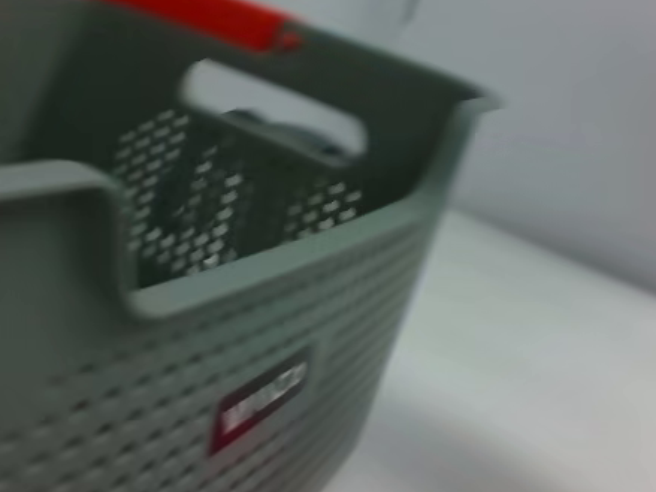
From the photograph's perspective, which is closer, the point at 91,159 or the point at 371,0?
the point at 91,159

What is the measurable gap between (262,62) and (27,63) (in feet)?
0.411

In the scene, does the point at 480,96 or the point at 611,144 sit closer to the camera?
the point at 480,96

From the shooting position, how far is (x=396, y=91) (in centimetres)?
43.7

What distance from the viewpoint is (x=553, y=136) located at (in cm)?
86.7

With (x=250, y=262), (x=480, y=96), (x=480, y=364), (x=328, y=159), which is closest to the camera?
(x=250, y=262)

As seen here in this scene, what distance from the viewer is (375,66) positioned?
1.444 feet

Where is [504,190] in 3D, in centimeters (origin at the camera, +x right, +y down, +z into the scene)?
(17.1, -5.4, 89.7)

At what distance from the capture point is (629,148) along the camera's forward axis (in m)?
0.845

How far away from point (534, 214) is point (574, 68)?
0.142 m

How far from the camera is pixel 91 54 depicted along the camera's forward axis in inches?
19.42

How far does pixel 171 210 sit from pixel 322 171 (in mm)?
98

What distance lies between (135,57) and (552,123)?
19.19 inches

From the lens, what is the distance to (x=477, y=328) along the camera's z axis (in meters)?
0.647

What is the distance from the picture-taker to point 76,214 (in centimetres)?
17.1

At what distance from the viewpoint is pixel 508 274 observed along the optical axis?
30.40 inches

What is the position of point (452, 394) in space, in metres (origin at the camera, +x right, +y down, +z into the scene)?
(0.073, 0.087, 0.547)

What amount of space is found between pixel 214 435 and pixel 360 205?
21.1 centimetres

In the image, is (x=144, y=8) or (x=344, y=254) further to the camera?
(x=144, y=8)

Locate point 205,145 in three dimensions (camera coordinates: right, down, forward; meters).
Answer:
(-0.067, -0.055, 0.495)

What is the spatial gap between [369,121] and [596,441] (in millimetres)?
241

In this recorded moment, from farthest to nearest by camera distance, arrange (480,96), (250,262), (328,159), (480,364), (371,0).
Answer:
(371,0), (480,364), (328,159), (480,96), (250,262)

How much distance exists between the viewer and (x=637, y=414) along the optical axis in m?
0.596
